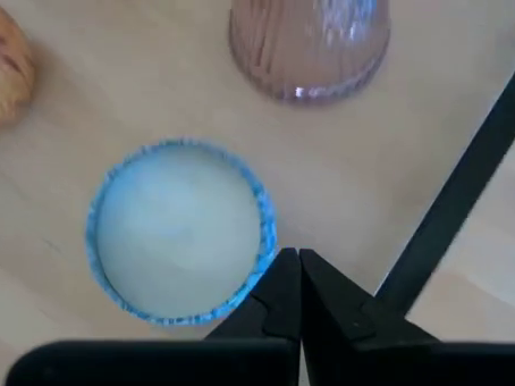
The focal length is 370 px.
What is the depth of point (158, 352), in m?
0.034
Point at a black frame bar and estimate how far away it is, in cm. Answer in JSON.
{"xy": [472, 170], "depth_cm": 12.0}
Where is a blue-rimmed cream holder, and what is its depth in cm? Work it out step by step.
Pixel: (183, 227)
Edges: (86, 233), (275, 233)
Size in the image = 275 − 86 = 189 px
Real size ≈ 6.0 cm
Depth = focal length × real size / size in the image = 370 × 6.0 / 189 = 11.7 cm
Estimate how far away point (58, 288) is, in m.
0.299
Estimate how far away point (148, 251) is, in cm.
12.2
